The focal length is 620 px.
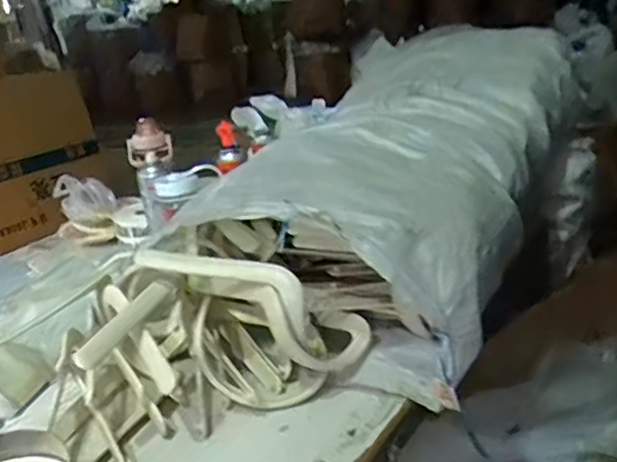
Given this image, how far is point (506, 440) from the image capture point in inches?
36.83

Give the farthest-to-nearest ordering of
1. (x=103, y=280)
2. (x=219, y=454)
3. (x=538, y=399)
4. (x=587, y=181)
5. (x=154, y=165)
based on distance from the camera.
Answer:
1. (x=587, y=181)
2. (x=154, y=165)
3. (x=538, y=399)
4. (x=103, y=280)
5. (x=219, y=454)

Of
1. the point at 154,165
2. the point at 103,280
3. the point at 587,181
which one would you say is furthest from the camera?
the point at 587,181

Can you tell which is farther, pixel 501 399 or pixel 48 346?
pixel 501 399

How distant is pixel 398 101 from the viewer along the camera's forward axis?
0.959m

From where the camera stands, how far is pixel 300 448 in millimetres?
622

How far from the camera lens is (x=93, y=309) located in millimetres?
767

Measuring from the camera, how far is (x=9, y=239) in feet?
7.631

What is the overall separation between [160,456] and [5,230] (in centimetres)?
199.0

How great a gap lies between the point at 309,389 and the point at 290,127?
3.416 ft

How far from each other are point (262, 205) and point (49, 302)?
0.417 metres

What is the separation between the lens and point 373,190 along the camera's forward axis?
719mm

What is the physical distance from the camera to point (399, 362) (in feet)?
2.342

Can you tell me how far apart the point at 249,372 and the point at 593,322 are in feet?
1.629

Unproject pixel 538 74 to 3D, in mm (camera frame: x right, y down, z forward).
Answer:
(399, -272, 1070)

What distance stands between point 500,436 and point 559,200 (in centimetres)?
47.4

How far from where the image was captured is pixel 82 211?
1219 mm

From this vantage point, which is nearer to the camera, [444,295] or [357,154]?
[444,295]

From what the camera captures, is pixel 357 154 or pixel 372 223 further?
pixel 357 154

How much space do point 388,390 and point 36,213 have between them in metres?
2.193

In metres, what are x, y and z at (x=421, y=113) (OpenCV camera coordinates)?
(0.169, -0.174, 0.917)

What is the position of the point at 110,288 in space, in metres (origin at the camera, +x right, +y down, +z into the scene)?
(-0.232, 0.067, 0.720)

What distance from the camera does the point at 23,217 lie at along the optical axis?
2447 mm
